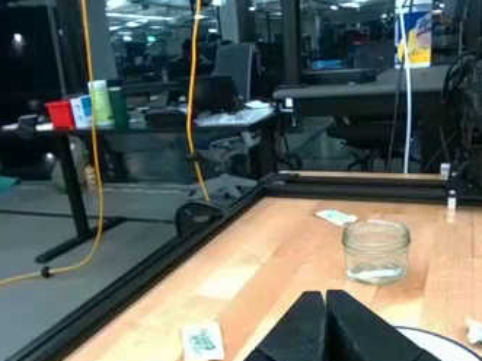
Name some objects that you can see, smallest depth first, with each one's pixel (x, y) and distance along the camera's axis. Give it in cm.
clear glass jar: [376, 251]; 48.3 cm
black desk: [341, 76]; 113.7 cm
green bottle: [98, 89]; 235.3 cm
green bottle: [120, 114]; 241.5 cm
red container: [60, 112]; 249.1 cm
black office chair: [241, 61]; 299.8 cm

